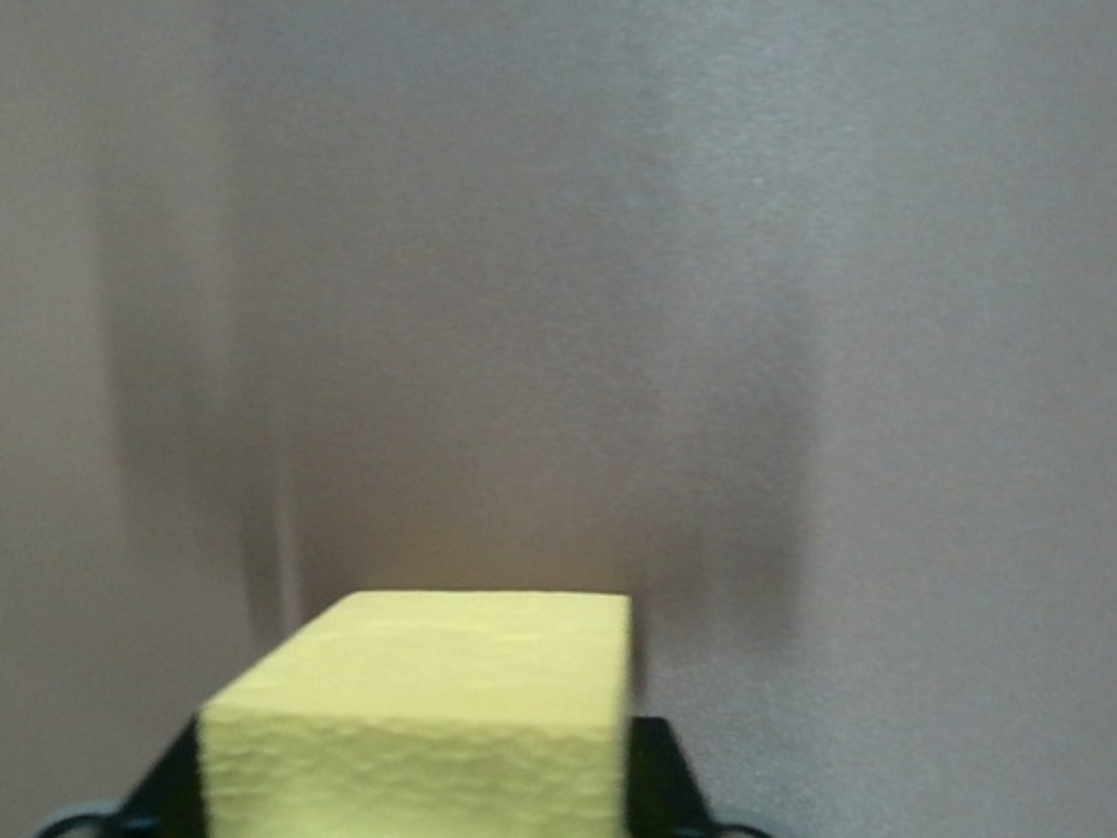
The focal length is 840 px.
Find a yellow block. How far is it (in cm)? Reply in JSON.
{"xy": [414, 767], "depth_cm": 11.2}
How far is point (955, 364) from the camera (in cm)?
15.5
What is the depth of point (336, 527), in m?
0.181
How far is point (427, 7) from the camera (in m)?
0.166
